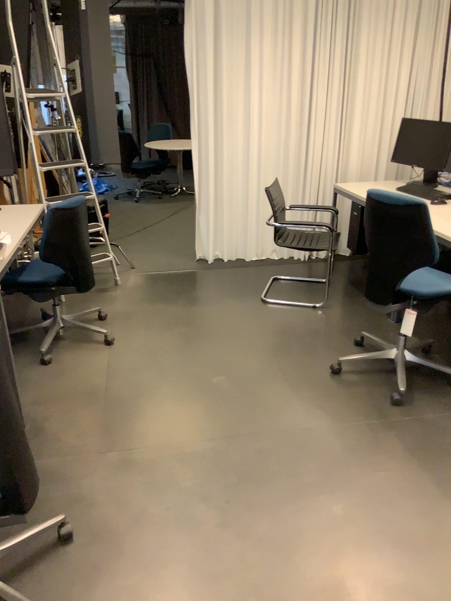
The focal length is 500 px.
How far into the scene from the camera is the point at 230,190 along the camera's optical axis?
4.42 metres

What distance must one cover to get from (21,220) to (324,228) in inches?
88.3

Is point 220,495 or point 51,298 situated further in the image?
point 51,298

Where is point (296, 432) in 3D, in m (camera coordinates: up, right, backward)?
(-0.65, 0.34, -2.34)

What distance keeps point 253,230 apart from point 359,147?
3.85 feet

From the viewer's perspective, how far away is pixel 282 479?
205cm

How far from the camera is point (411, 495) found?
195 centimetres

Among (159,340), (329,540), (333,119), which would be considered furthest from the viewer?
(333,119)

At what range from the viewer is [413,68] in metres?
4.20

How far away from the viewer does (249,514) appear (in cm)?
187

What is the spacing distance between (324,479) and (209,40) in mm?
3377

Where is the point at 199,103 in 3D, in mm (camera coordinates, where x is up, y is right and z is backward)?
(1568, -205, -4094)

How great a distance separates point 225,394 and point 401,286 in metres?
1.06

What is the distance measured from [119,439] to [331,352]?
4.58 ft

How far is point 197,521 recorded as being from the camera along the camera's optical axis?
1.84m

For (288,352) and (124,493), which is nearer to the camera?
(124,493)

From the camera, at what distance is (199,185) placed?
4387 mm

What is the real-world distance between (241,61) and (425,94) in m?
1.61

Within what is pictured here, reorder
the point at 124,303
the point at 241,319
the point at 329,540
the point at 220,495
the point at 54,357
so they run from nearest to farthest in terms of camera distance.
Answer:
the point at 329,540 < the point at 220,495 < the point at 54,357 < the point at 241,319 < the point at 124,303

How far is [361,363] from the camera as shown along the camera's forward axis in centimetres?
286

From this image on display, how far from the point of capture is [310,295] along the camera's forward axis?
152 inches

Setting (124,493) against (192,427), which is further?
(192,427)

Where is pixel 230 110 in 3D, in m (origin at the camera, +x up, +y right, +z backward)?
(1.53, 0.05, -4.14)
